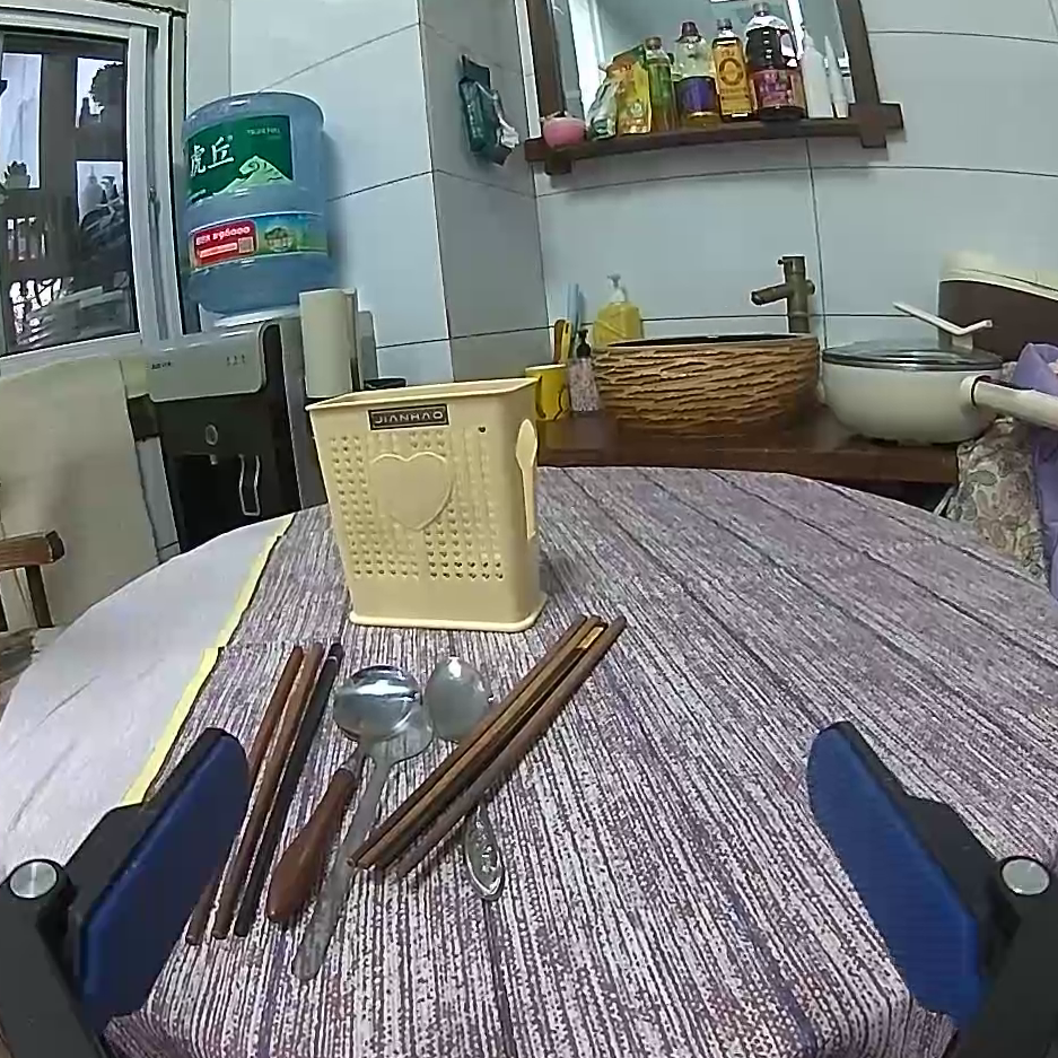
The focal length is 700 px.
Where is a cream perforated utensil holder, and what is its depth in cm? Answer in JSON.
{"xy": [427, 471], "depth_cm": 42.4}
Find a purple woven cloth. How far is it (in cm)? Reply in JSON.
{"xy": [679, 1032], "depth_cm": 16.1}
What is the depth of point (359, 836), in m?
0.261
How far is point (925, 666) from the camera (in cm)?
33.7
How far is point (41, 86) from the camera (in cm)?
85.4
